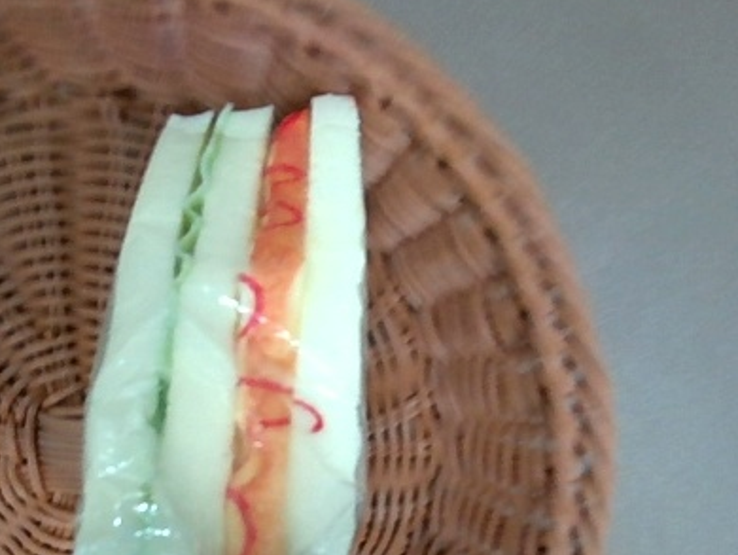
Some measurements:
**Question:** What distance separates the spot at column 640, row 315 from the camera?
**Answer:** ~25.5 cm.

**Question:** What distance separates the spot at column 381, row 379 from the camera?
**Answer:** ~23.3 cm.

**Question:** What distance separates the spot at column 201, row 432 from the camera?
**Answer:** ~12.5 cm.

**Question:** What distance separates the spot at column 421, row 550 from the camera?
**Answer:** ~23.9 cm.

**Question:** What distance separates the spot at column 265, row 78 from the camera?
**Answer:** ~18.9 cm.

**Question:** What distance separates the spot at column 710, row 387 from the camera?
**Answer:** ~26.0 cm.

